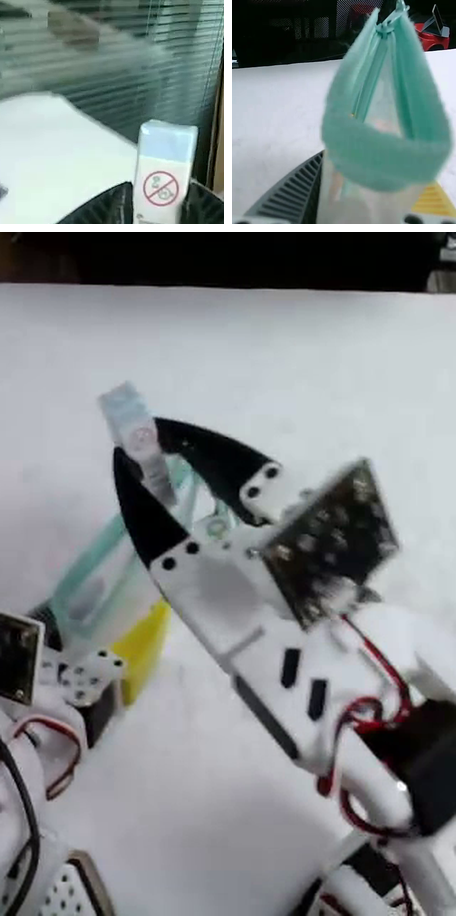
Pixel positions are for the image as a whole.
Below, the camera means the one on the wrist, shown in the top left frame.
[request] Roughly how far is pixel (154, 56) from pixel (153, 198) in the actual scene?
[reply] approx. 40.2 inches
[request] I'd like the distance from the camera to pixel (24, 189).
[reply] approx. 23.2 inches
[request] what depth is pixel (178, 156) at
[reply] approx. 5.1 inches
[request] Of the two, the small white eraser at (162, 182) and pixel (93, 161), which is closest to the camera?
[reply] the small white eraser at (162, 182)
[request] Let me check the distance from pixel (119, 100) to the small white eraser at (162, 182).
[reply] approx. 38.0 inches
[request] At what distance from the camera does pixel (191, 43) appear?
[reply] approx. 48.3 inches
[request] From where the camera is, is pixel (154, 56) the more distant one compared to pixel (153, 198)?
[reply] yep
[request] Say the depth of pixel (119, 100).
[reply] approx. 43.1 inches
